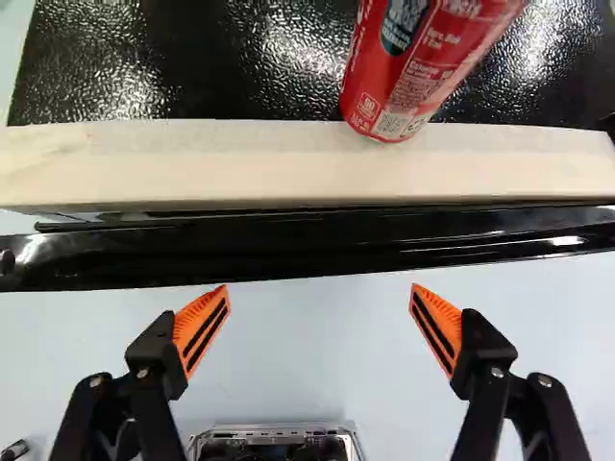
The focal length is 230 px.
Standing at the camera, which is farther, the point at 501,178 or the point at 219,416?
the point at 219,416

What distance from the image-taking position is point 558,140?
15.8 cm

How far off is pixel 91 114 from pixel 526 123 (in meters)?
0.29

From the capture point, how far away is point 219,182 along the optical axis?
5.26 inches

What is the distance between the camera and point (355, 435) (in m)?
0.78

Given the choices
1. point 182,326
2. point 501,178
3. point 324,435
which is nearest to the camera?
point 182,326

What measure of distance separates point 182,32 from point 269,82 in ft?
0.22

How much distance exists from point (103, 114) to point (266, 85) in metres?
0.10

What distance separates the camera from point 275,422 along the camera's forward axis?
84.4 centimetres

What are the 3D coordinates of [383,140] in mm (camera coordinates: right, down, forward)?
(42, -62, 142)

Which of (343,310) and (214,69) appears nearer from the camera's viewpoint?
(214,69)

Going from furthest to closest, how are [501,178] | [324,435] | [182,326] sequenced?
1. [324,435]
2. [501,178]
3. [182,326]

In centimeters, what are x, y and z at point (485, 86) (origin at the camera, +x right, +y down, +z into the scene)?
(12.1, -11.0, 16.1)

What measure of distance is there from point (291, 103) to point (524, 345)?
1.31 m

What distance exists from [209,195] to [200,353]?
3.82 inches

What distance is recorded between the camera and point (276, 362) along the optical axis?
87.7 cm

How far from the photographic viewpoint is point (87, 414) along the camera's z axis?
8.7cm

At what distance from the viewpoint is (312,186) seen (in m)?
0.14

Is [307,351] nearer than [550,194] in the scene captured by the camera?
No

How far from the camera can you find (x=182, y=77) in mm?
144

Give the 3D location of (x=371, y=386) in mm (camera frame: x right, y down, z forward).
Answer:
(212, 567, 886)

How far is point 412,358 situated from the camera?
910 millimetres

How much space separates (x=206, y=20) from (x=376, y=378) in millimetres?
1056
